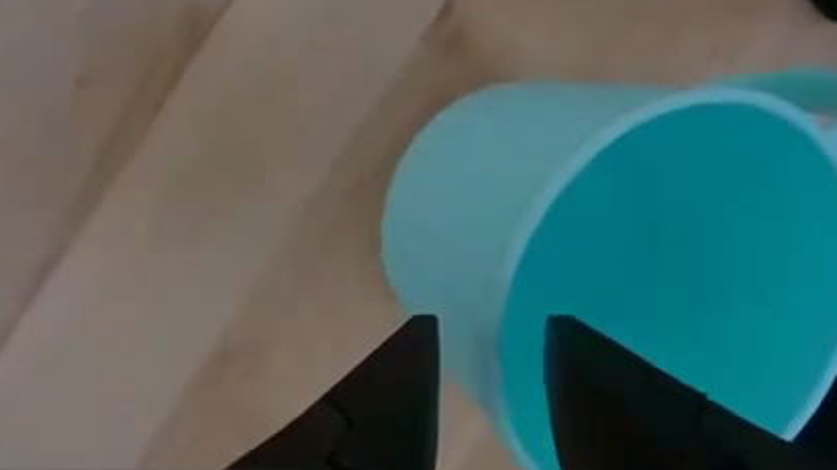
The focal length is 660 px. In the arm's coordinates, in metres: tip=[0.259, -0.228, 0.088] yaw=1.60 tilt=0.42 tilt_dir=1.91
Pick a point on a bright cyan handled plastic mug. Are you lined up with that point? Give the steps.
Bright cyan handled plastic mug: pixel (654, 260)
Going straight down, the gripper lands at: (338, 232)
Error right in the image ≈ 0.066 m
Error up in the image ≈ -0.002 m
Image right, in the arm's axes = (cos(yaw), sin(yaw)) = (cos(1.60), sin(1.60)) = (-0.029, 1.000)
Image up, in the arm's axes = (-sin(yaw), cos(yaw)) = (-1.000, -0.029)
Move = error right * image right + error up * image up = 0.066 * (-0.029, 1.000) + (-0.002) * (-1.000, -0.029) = (0.000, 0.066) m
Goal = tip + move = (0.259, -0.228) + (0.000, 0.066) = (0.259, -0.162) m
Distance to move = sqrt(0.000^2 + 0.066^2) = 0.066 m
Lined up (within 0.02 m)? 0.066 >= 0.02, so no
